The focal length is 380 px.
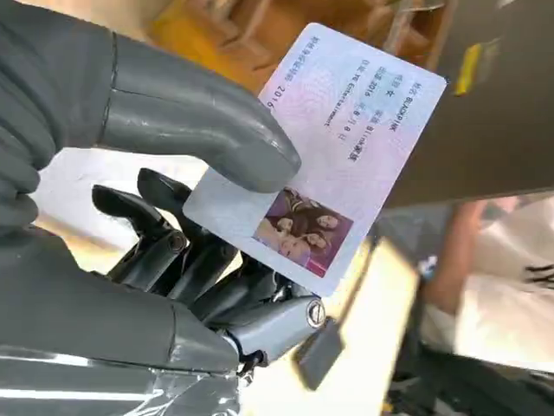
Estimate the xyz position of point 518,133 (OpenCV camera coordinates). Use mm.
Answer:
(216, -67, 339)

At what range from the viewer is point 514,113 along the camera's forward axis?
356mm

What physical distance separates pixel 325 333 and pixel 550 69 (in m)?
0.329

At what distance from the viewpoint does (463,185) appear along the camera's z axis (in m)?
0.353

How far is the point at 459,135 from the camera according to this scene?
0.397m

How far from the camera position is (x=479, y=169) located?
351 millimetres

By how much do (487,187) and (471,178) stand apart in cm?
2.2

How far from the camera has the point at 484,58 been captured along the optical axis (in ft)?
1.421

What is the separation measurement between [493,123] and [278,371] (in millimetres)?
319

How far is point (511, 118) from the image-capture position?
1.165 feet

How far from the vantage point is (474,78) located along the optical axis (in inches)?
16.76

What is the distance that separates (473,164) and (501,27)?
0.650ft

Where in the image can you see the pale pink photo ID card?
[329, 148]

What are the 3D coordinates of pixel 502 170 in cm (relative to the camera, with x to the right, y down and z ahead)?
(19.6, -3.3, 33.1)

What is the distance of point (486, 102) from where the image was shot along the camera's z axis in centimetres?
39.3
